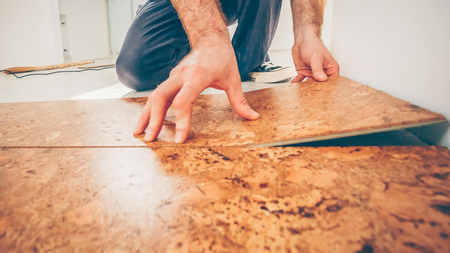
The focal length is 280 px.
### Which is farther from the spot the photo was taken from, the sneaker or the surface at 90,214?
The sneaker

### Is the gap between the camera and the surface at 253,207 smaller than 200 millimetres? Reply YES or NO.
NO

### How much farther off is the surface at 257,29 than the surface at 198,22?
410 millimetres

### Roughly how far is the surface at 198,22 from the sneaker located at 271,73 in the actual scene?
547 millimetres

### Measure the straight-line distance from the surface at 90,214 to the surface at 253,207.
209 millimetres

